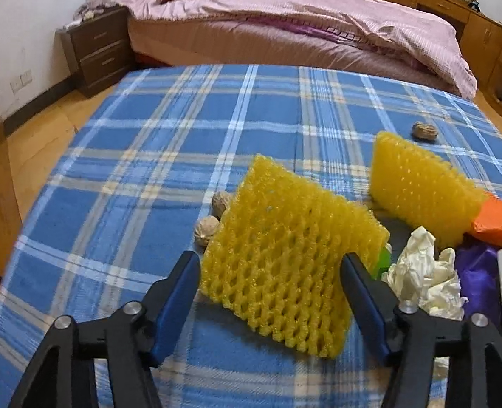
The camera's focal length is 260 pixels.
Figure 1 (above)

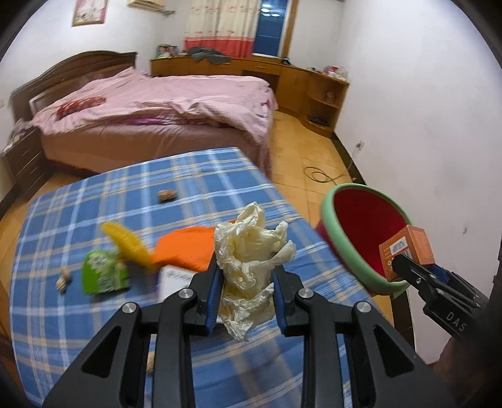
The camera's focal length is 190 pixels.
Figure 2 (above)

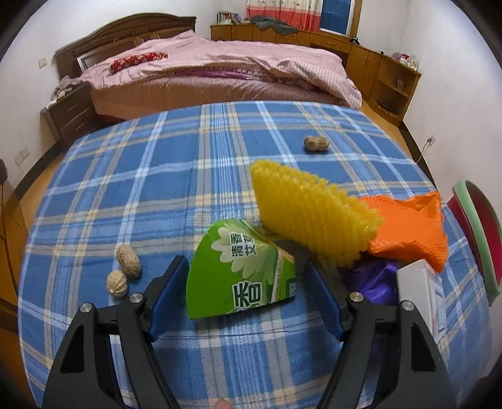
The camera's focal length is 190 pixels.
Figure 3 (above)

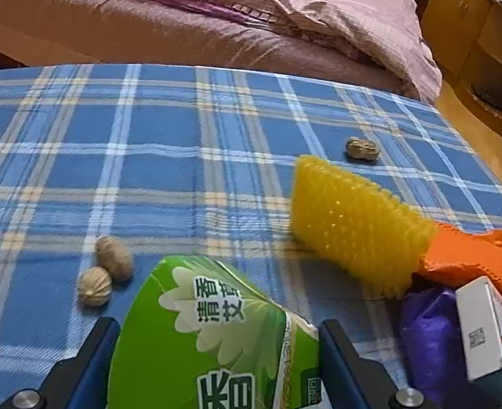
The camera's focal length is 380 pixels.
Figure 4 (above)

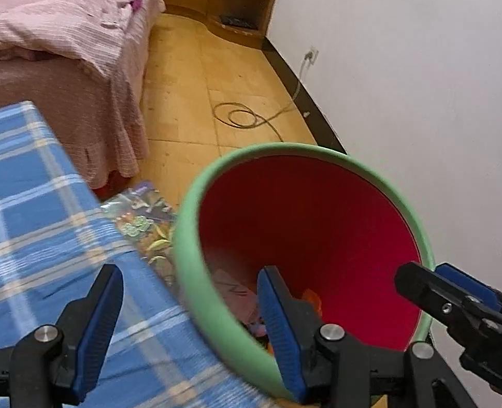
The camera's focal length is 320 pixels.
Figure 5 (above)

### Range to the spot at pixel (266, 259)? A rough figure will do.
43 centimetres

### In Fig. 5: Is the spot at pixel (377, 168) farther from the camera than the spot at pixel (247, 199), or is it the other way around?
the spot at pixel (377, 168)

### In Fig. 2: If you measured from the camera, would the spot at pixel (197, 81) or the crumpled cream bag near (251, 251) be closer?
the crumpled cream bag near (251, 251)

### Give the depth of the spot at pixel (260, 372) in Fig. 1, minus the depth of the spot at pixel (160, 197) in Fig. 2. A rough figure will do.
-19 centimetres

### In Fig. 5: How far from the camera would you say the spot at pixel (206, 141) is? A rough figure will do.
127 centimetres

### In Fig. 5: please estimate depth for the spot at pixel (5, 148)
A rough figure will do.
25 centimetres

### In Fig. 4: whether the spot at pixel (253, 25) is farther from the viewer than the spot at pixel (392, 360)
yes

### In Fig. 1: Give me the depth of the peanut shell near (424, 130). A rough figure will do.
21 centimetres

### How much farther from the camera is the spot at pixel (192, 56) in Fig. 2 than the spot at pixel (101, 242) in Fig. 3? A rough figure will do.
219 centimetres

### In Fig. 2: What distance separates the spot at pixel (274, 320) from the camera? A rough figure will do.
19 centimetres

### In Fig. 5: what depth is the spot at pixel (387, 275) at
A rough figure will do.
32 centimetres

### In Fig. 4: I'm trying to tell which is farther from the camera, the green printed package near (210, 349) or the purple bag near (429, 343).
the purple bag

